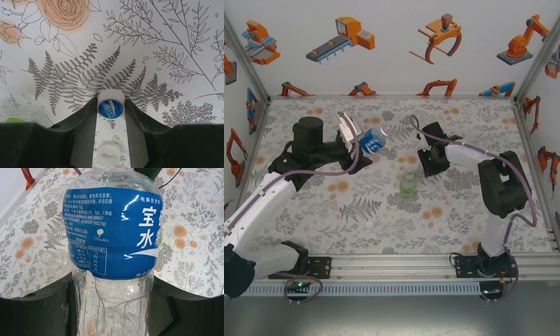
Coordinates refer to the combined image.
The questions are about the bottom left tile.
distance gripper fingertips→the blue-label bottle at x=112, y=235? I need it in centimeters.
8.8
